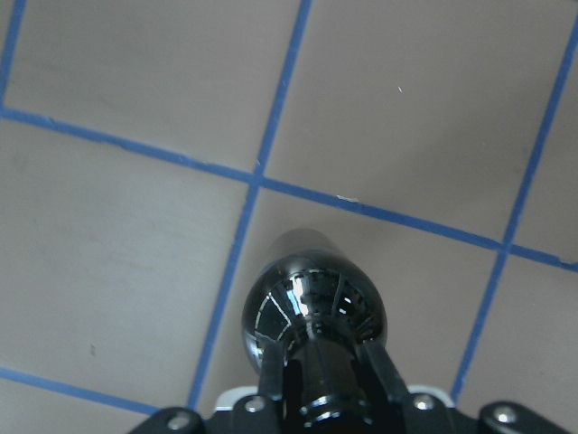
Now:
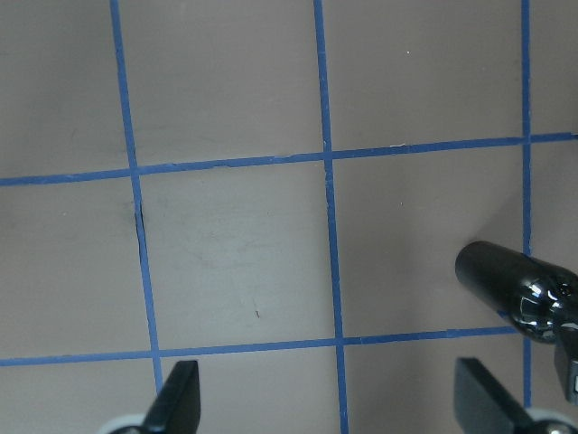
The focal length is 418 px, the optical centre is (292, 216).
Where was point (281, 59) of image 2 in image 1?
[238, 37]
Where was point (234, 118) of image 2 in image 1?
[151, 89]
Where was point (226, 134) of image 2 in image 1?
[134, 104]
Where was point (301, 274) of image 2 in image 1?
[168, 319]
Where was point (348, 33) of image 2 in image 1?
[332, 36]
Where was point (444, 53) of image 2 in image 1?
[441, 107]
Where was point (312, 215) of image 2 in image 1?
[210, 248]
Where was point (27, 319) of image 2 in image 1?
out of view
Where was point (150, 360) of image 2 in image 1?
out of view
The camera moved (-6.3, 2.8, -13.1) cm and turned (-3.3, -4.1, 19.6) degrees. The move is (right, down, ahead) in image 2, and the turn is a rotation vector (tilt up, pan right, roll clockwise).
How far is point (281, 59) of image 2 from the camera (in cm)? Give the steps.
In image 1: (238, 37)
Lens distortion: small
With the camera's turn undone = (238, 37) rotated by (3.3, 4.1, -19.6) degrees = (205, 35)
Disparity in x = 205 - 281 = -76 px
Pixels from centre = 205 - 292 = -87 px
Depth = (focal length × move right - pixels from centre × move ahead) / disparity = (418 × (-6.3) - (-87) × (-13.1)) / (-76) = (-2633.4 - 1139.7) / (-76) = -3773.1 / (-76) = 49.6 cm
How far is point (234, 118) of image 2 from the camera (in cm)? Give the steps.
In image 1: (151, 89)
Lens distortion: small
With the camera's turn undone = (151, 89) rotated by (3.3, 4.1, -19.6) degrees = (143, 116)
Disparity in x = 143 - 234 = -91 px
Pixels from centre = 143 - 292 = -149 px
Depth = (focal length × move right - pixels from centre × move ahead) / disparity = (418 × (-6.3) - (-149) × (-13.1)) / (-91) = (-2633.4 - 1951.9) / (-91) = -4585.3 / (-91) = 50.4 cm
